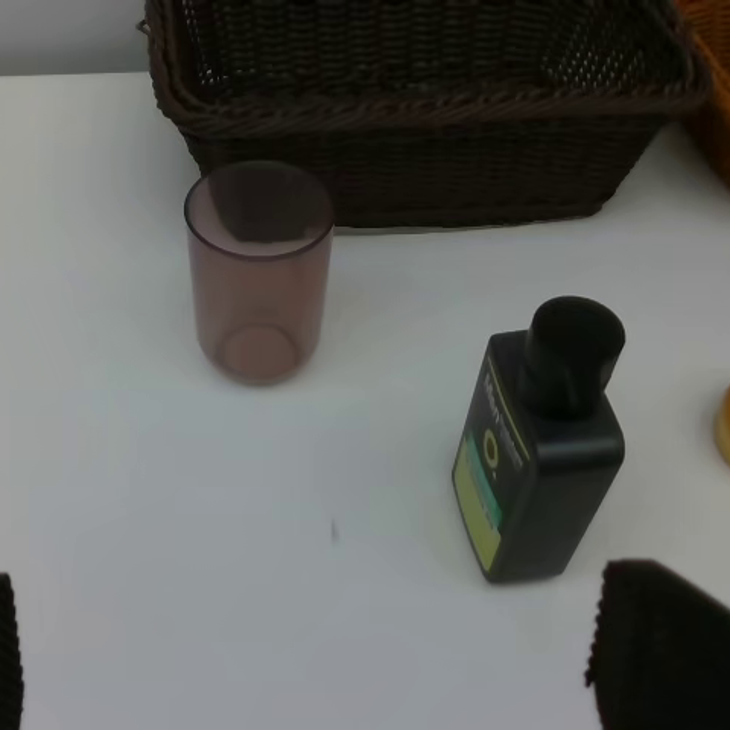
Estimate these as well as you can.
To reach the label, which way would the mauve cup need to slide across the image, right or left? right
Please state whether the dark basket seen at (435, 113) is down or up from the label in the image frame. up
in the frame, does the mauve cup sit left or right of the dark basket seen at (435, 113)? left
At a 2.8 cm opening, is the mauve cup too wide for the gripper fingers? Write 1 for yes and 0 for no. 1
